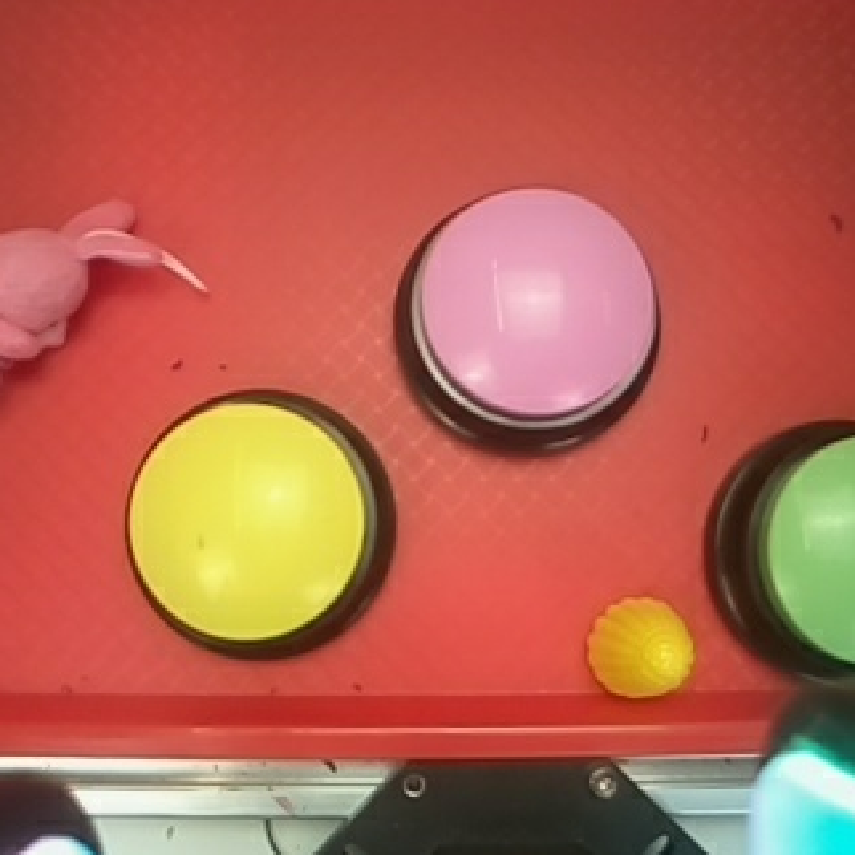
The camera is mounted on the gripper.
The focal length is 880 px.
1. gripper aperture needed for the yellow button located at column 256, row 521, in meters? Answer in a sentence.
The breadth of the yellow button located at column 256, row 521 is about 0.079 m.
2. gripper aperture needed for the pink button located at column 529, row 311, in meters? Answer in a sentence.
The breadth of the pink button located at column 529, row 311 is about 0.078 m.
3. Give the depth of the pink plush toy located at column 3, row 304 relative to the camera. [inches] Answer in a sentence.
Measured from the camera, the pink plush toy located at column 3, row 304 is 10.5 in away.
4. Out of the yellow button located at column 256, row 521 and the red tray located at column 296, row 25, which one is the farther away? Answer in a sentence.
Of the yellow button located at column 256, row 521 and the red tray located at column 296, row 25, the one sitting further away is the red tray.
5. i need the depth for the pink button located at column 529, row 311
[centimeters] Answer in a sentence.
The range from the camera to the pink button located at column 529, row 311 is 27.2 cm.
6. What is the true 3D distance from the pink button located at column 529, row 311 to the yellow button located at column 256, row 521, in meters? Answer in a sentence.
The distance separating the pink button located at column 529, row 311 and the yellow button located at column 256, row 521 is roughly 0.106 m.
